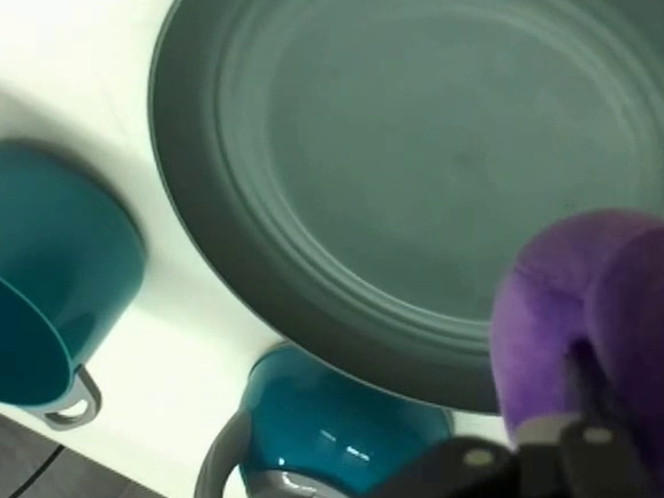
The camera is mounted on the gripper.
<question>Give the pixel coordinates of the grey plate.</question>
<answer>443,119</answer>
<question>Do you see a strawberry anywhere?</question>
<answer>no</answer>
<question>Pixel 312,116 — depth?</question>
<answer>about 37.5 centimeters</answer>
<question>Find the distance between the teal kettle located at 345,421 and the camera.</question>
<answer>about 45.3 centimeters</answer>
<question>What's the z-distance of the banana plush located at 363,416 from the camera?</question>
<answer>not in this picture</answer>
